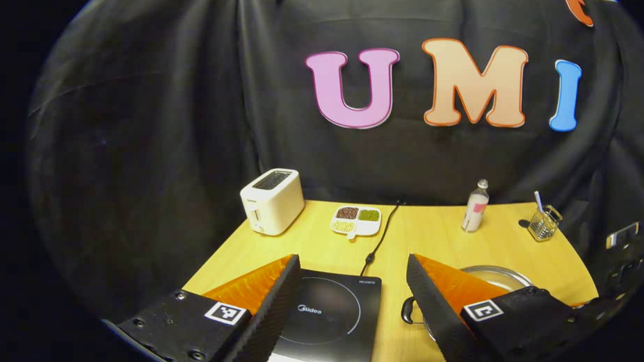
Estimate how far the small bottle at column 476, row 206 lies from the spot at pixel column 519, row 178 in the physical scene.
roughly 29 centimetres
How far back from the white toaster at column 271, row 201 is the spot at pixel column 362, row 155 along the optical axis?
12 centimetres.
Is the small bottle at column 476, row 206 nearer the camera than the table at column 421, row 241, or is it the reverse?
The closer one is the small bottle.
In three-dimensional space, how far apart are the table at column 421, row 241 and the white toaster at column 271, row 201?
Looks like 44 centimetres.
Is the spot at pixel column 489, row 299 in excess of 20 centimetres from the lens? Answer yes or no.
No
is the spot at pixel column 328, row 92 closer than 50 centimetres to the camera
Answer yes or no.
No
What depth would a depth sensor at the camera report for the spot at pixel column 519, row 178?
Close to 56 centimetres.
